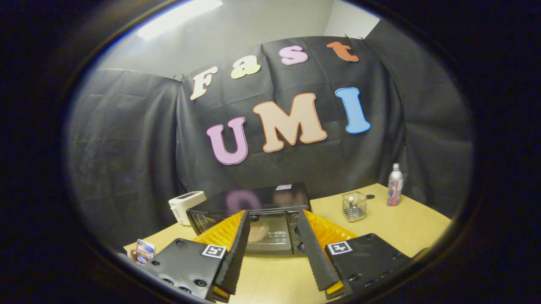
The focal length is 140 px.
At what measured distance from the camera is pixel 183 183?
35.23 inches

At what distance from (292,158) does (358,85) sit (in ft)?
2.186

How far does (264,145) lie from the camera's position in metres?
0.759

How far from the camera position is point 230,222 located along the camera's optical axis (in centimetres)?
11.2

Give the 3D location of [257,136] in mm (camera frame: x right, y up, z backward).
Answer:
(-92, 136, -767)

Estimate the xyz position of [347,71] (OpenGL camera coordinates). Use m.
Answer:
(0.460, 0.621, -0.611)

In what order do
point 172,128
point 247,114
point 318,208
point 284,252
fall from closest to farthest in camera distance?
point 284,252 < point 318,208 < point 247,114 < point 172,128

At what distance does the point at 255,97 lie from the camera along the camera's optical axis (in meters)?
0.759

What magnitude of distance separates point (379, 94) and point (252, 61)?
90.0 centimetres

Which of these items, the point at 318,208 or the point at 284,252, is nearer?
the point at 284,252

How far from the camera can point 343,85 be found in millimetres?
628

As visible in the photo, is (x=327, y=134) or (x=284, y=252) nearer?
(x=284, y=252)

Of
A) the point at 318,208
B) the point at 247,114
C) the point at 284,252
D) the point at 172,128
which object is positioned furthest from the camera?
the point at 172,128

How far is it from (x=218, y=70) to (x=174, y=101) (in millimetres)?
511

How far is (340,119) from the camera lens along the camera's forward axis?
65.3cm

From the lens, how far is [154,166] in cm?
71.6

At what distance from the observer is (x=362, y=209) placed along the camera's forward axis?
376 millimetres

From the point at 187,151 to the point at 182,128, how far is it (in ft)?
0.741

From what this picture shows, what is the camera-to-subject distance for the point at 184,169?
899 millimetres

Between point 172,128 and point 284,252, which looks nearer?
point 284,252

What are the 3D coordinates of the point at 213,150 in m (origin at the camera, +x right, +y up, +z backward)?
(-0.402, 0.054, -0.857)

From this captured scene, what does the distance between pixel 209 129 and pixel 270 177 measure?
0.558 metres

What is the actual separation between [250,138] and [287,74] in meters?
0.519
